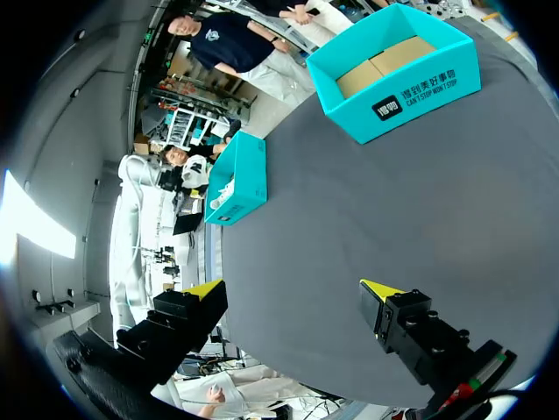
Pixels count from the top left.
Compare the depth of the surface at (192, 75) and the surface at (248, 356); which is closer to the camera?
=> the surface at (248, 356)
I need to know: is the surface at (424, 206) over 10 cm from the camera?
=> yes
what is distance of the surface at (288, 188) to the camera
=> 60 cm
Depth estimate for the surface at (227, 218), please.
=> 83 cm
Checking: how far is the surface at (424, 206) from the surface at (227, 218)?
=> 77 cm
So is the surface at (224, 75) further from the camera than 910 cm, would you say?
=> no
What's the z-distance of the surface at (325, 260) from the camera?
=> 43 cm
